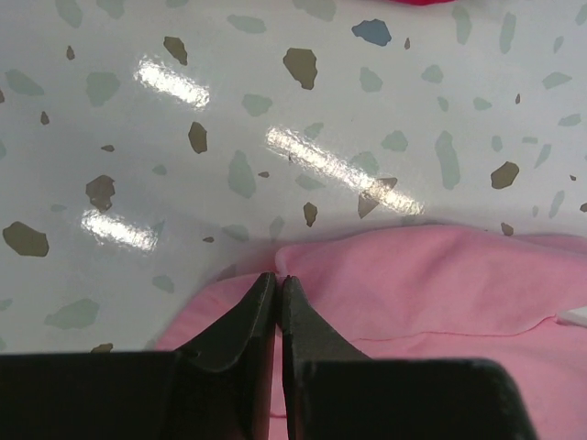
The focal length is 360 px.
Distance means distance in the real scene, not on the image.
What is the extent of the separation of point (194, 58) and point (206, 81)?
0.034 ft

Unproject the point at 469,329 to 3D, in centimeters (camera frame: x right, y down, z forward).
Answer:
(10.3, 6.5, 21.5)

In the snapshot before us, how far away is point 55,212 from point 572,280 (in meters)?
0.275

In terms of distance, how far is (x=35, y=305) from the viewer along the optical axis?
16.6 centimetres

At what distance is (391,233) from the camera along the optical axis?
0.627ft

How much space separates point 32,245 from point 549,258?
268mm

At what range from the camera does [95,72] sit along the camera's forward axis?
0.489 feet

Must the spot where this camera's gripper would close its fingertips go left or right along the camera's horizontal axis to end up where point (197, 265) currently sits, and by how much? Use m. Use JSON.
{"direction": "left", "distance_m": 0.042}

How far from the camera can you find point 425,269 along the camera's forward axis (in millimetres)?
197

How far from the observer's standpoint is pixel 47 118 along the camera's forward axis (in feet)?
0.489

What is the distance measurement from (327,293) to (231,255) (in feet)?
0.176

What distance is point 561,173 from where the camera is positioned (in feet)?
0.694

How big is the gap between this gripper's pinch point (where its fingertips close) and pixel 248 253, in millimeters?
39

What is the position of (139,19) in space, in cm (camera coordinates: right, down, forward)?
(-6.7, -8.5, 14.8)

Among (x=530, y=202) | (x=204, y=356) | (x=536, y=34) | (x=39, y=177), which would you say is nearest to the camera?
(x=204, y=356)

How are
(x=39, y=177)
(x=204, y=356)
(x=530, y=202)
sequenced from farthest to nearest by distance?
(x=530, y=202) > (x=39, y=177) > (x=204, y=356)

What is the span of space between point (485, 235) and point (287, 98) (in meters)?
0.133

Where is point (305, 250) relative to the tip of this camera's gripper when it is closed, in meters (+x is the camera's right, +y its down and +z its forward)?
(0.011, -0.010, 0.035)

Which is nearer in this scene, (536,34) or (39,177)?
(39,177)

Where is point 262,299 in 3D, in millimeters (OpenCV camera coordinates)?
(-11, 24, 112)

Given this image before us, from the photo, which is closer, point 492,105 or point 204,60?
point 204,60

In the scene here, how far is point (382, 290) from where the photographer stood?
19.6 cm

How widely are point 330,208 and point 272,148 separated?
4.3 cm

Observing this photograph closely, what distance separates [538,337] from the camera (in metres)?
0.228

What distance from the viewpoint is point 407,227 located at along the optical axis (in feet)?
0.635

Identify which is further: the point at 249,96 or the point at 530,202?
the point at 530,202

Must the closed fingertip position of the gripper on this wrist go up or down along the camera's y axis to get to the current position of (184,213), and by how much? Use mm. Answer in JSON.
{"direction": "up", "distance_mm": 29}
